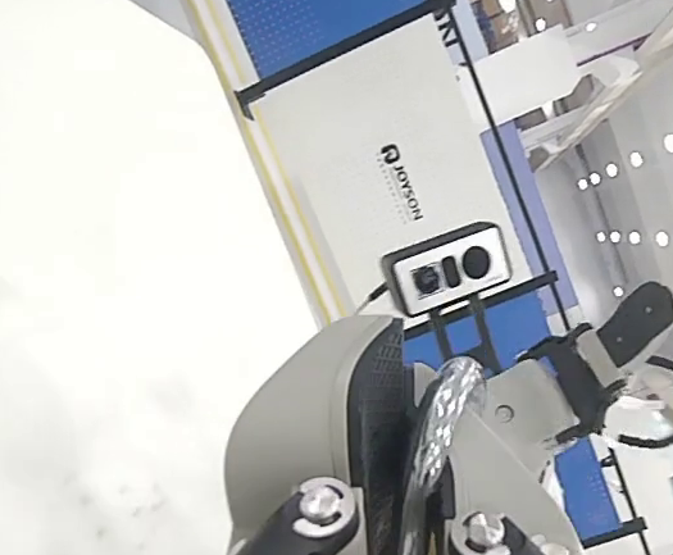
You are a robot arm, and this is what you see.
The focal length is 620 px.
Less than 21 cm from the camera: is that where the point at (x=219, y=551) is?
No.
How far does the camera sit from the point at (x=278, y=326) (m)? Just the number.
0.653
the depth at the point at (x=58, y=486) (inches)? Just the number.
11.3
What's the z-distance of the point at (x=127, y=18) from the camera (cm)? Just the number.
57.8
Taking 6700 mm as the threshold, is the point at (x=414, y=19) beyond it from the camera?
No.
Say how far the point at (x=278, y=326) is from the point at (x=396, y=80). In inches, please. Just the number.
105.9
